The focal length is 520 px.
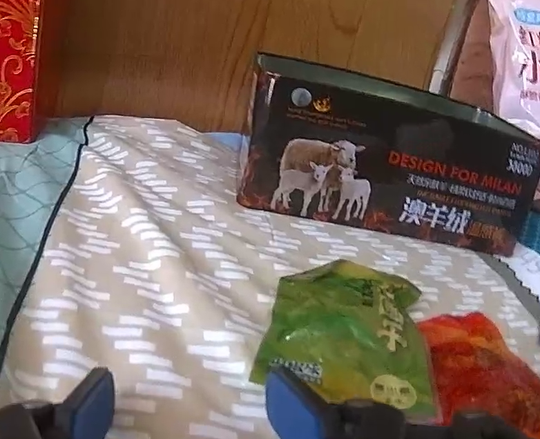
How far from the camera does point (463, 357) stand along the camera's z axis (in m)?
0.207

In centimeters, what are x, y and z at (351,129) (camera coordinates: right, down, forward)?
(4.8, -5.3, 29.7)

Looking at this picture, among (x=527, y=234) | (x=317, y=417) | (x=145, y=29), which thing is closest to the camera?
(x=317, y=417)

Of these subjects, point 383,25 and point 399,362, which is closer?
point 399,362

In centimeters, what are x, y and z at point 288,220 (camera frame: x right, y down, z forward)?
(1.1, 0.0, 30.9)

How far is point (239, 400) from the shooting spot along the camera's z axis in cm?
16.9

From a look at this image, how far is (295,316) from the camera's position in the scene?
8.30 inches

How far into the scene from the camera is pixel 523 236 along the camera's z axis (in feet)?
1.221

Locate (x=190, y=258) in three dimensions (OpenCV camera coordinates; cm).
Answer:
(-3.7, 1.8, 23.8)

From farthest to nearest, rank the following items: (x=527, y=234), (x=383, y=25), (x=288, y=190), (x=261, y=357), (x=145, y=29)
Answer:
(x=383, y=25)
(x=145, y=29)
(x=527, y=234)
(x=288, y=190)
(x=261, y=357)

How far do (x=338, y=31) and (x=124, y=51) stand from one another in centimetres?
19.8

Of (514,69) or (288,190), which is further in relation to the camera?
(514,69)

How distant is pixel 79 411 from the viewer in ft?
0.332

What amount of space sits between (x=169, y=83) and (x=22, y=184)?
219 mm

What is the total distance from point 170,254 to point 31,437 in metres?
0.155

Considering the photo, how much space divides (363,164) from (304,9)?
0.212 m

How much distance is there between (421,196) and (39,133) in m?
0.281

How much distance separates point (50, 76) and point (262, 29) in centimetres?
19.2

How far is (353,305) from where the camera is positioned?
21.4 centimetres

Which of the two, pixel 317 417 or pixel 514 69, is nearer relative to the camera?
pixel 317 417

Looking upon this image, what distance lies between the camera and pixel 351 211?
0.319 m

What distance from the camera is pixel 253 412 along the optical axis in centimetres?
16.6

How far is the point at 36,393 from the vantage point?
0.147 m
